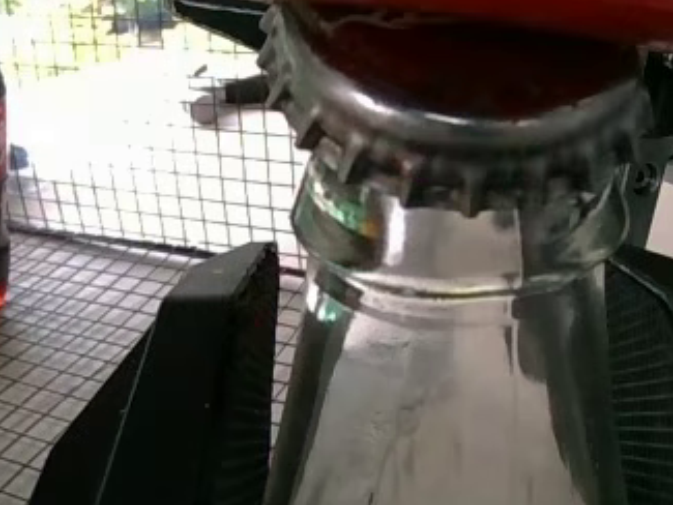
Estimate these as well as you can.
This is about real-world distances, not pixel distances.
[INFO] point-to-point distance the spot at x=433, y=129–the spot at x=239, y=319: 3.0 centimeters
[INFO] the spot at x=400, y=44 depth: 6.9 centimeters
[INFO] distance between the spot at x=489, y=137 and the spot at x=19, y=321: 33.6 centimeters
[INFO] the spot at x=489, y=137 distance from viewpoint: 6.6 centimeters
